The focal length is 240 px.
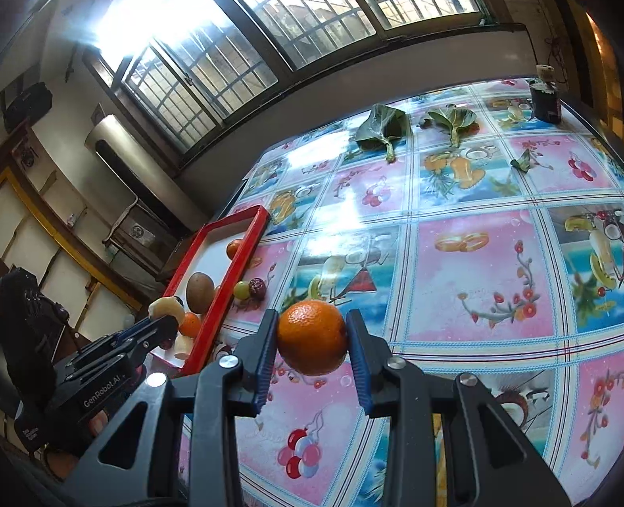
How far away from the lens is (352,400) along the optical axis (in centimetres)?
15.6

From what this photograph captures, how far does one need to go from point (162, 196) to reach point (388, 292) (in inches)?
76.50

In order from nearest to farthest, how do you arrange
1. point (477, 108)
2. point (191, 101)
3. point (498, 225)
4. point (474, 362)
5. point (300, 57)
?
1. point (474, 362)
2. point (498, 225)
3. point (477, 108)
4. point (300, 57)
5. point (191, 101)

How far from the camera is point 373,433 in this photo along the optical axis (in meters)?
0.131

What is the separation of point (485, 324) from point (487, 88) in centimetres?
45.0

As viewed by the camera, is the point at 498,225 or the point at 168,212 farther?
the point at 168,212

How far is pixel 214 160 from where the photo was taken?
1612 mm

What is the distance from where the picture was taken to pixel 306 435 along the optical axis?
15.2cm

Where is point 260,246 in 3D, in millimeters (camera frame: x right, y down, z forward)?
(-80, -11, 372)

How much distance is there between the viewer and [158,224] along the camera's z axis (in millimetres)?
1575

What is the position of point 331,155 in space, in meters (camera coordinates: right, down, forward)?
(0.039, -0.193, 0.453)

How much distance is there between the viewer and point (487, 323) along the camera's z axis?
13.6 cm

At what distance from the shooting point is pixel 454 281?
0.172m

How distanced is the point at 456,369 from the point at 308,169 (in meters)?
0.429

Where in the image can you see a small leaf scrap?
(522, 161)

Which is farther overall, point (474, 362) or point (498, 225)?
point (498, 225)

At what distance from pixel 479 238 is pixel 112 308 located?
229.0 cm

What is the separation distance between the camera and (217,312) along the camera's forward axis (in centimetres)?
28.8
